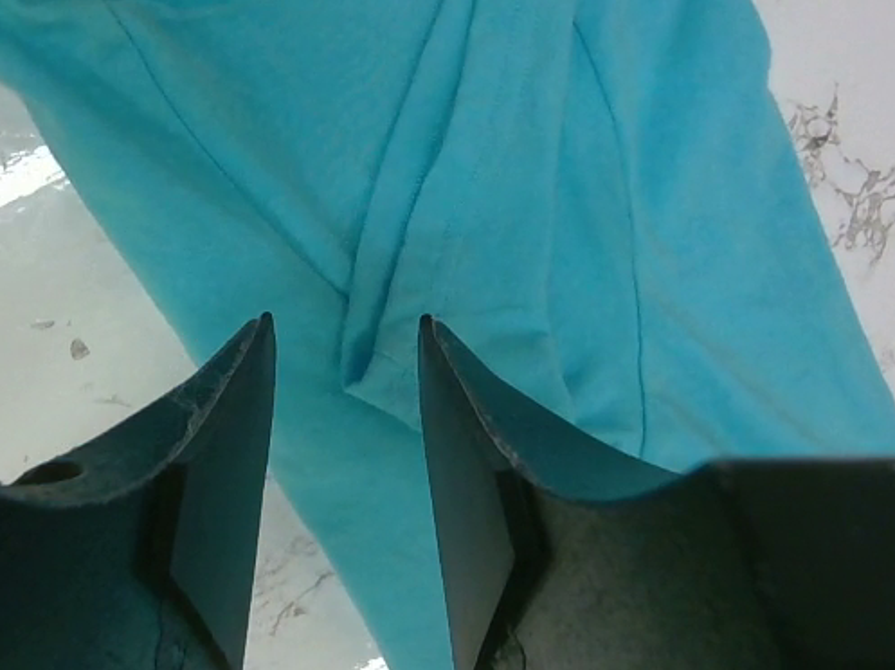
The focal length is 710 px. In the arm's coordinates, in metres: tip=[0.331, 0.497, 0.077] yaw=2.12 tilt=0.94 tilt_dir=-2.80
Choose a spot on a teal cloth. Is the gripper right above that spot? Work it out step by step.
Teal cloth: at (362, 80)
Where the gripper would land: (304, 328)
Error right in the image ≈ 0.018 m
Error up in the image ≈ 0.070 m
Image right, in the arm's axes = (cos(yaw), sin(yaw)) = (cos(2.12), sin(2.12)) = (-0.522, 0.853)
Image up, in the arm's axes = (-sin(yaw), cos(yaw)) = (-0.853, -0.522)
Move = error right × image right + error up × image up = 0.018 × (-0.522, 0.853) + 0.070 × (-0.853, -0.522) = (-0.069, -0.021) m
Target = tip + move = (0.331, 0.497) + (-0.069, -0.021) = (0.262, 0.476) m
Length of the move = √((-0.069)² + (-0.021)²) = 0.072 m
Lined up (within 0.02 m)? 0.072 ≥ 0.02, so no
